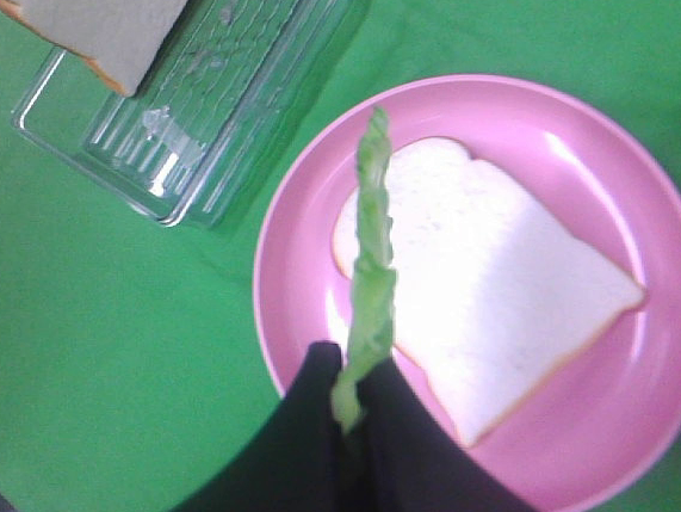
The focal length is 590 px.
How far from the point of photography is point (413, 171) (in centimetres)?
30.1

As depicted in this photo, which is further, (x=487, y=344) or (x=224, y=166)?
(x=224, y=166)

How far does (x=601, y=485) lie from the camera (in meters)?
0.249

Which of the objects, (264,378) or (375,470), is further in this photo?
(264,378)

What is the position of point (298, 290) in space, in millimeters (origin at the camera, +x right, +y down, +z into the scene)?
(-22, 18, 317)

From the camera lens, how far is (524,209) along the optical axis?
10.89 inches

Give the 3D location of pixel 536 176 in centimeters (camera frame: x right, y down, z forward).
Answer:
(9.8, -4.0, 29.6)

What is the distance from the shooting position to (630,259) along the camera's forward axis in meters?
0.274

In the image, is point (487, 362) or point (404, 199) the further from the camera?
point (404, 199)

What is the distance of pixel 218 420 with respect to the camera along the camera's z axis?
0.331 m

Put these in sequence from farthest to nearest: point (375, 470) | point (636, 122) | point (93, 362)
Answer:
point (93, 362)
point (636, 122)
point (375, 470)

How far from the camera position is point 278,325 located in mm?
307

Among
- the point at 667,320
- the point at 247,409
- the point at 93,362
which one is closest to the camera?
the point at 667,320

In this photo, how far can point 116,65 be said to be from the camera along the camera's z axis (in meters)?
0.358

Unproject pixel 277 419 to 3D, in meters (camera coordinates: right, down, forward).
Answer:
(-0.009, 0.024, 0.088)

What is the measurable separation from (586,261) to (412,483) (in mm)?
218

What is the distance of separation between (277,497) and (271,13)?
1.138 ft

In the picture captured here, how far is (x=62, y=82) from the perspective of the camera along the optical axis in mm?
388

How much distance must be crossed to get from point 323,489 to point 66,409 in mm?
338

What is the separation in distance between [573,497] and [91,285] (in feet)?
0.939

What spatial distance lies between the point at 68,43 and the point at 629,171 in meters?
0.300

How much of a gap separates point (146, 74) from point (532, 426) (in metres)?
0.308

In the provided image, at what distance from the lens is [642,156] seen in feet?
0.856
